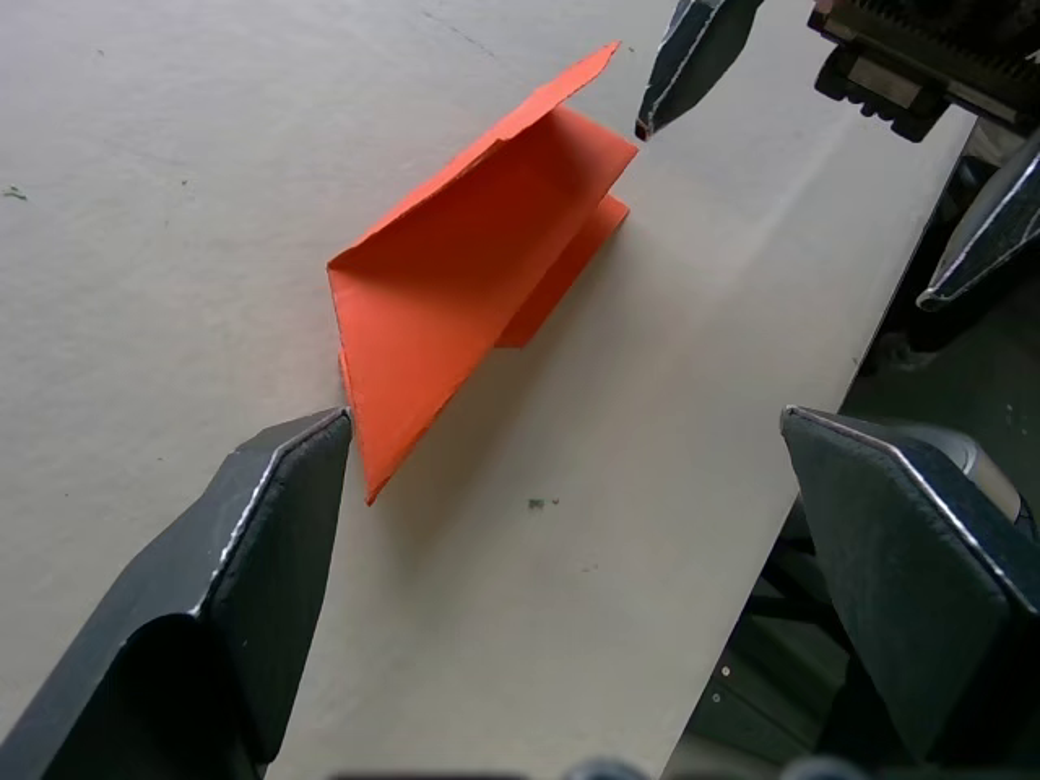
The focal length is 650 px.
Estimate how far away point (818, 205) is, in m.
0.256
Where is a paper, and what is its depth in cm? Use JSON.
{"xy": [457, 277], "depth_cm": 15.3}
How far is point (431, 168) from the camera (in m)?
0.201
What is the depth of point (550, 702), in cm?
13.3
